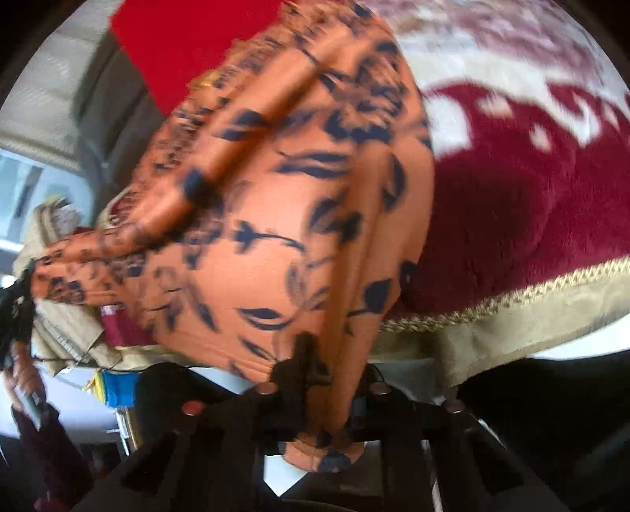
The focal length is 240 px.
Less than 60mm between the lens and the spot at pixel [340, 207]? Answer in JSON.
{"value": false}
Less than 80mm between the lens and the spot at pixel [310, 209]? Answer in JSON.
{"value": false}
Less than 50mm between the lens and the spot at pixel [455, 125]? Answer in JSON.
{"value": false}
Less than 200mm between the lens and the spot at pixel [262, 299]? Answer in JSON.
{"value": true}
